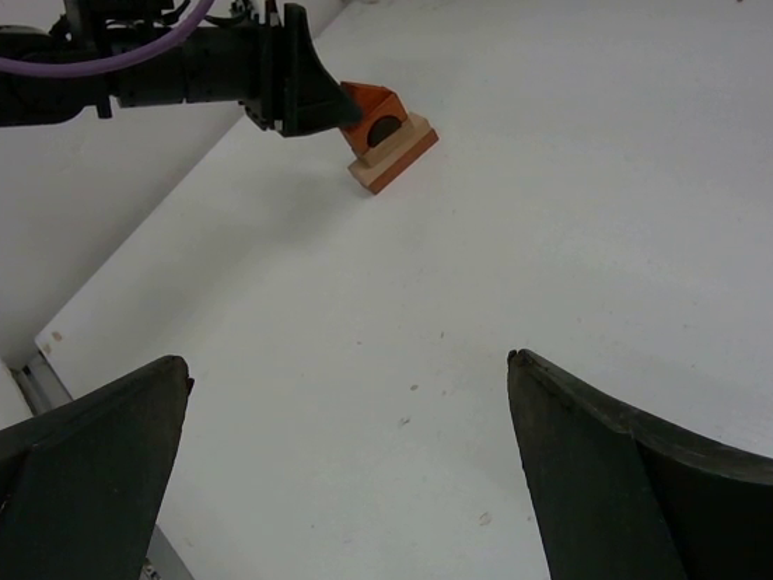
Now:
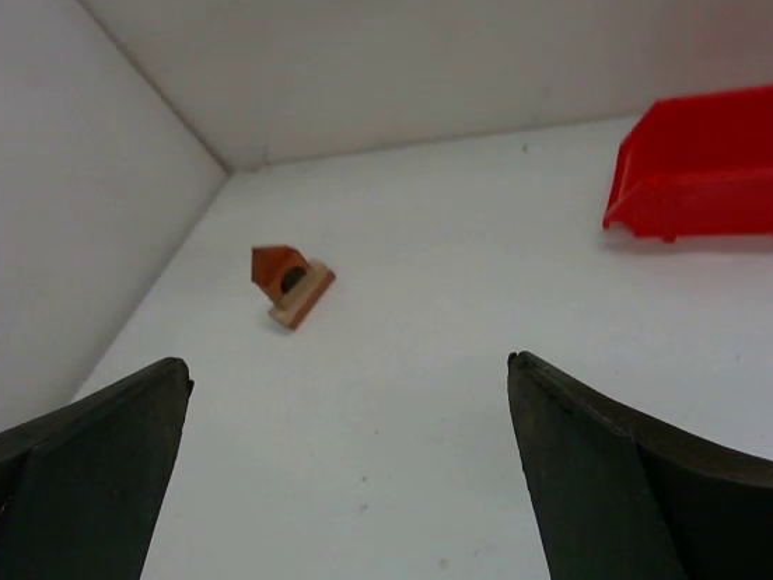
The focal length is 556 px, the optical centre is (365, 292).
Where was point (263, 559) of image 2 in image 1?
[280, 445]
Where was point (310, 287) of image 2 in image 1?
[403, 146]
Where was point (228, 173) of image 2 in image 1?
[344, 1]
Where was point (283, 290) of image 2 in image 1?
[370, 142]
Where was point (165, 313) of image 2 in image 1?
[244, 151]
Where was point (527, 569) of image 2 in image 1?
hidden
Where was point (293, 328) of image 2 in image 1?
[373, 191]
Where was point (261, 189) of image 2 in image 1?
[375, 25]
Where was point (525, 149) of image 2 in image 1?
[739, 2]
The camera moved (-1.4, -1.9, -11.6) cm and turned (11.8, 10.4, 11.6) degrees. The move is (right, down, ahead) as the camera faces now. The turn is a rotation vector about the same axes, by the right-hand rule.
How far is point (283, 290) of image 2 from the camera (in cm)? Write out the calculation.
Same point in image 1: (370, 142)
Lens distortion: small
Corrected for the turn = (370, 142) rotated by (-11.8, -10.4, -11.6) degrees = (251, 270)
Shift in x = 251 - 283 = -32 px
Pixels from centre = 251 - 365 = -114 px
Depth = (focal length × move right - pixels from centre × move ahead) / shift = (556 × (-1.4) - (-114) × (-11.6)) / (-32) = (-778.4 - 1322.4) / (-32) = -2100.8 / (-32) = 65.7 cm
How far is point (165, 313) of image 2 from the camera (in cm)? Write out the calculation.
Same point in image 1: (244, 151)
Lens distortion: small
Corrected for the turn = (244, 151) rotated by (-11.8, -10.4, -11.6) degrees = (122, 301)
Shift in x = 122 - 165 = -43 px
Pixels from centre = 122 - 365 = -243 px
Depth = (focal length × move right - pixels from centre × move ahead) / shift = (556 × (-1.4) - (-243) × (-11.6)) / (-43) = (-778.4 - 2818.8) / (-43) = -3597.2 / (-43) = 83.7 cm
